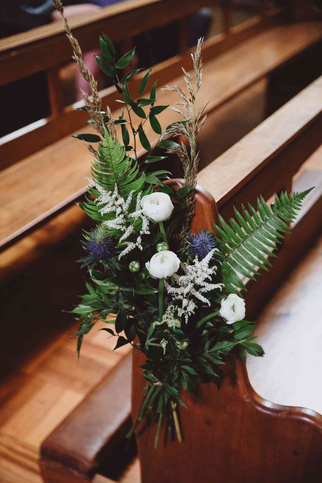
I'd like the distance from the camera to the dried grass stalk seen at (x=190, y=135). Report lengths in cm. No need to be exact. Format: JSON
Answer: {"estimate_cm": 98}
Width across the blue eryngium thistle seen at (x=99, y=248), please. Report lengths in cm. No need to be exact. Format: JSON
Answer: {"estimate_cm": 5}
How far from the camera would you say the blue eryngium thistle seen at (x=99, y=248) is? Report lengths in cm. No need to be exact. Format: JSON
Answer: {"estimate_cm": 101}
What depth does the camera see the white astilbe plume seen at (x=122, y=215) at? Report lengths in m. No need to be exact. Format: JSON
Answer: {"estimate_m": 1.00}
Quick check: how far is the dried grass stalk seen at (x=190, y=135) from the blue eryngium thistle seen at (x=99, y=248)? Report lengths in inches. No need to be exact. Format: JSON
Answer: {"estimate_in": 8}
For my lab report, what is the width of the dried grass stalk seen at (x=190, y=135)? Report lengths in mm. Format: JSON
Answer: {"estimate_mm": 45}
